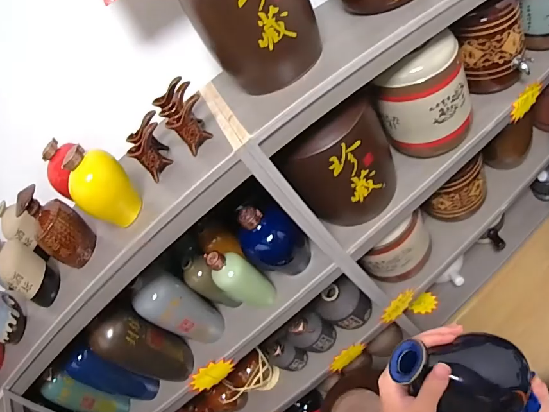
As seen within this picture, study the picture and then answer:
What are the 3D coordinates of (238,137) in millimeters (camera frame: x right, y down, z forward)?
(-63, -110, 658)

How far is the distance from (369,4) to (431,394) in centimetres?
68.0

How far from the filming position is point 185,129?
25.99 inches

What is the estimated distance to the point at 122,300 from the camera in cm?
79.3

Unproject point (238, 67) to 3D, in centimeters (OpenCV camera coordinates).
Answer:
(-7.4, -24.0, 68.1)

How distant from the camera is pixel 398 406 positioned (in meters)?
0.305

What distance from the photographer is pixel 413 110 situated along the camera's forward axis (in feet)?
2.642

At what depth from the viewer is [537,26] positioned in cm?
84.1

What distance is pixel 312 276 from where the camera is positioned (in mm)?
927

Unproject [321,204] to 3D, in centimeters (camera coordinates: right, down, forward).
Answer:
(9.9, -0.3, 83.0)

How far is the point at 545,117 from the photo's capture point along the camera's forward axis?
110.1cm

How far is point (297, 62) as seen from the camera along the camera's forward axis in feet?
2.248

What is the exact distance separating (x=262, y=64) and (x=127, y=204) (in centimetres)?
34.8

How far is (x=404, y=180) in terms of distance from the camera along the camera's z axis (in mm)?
940
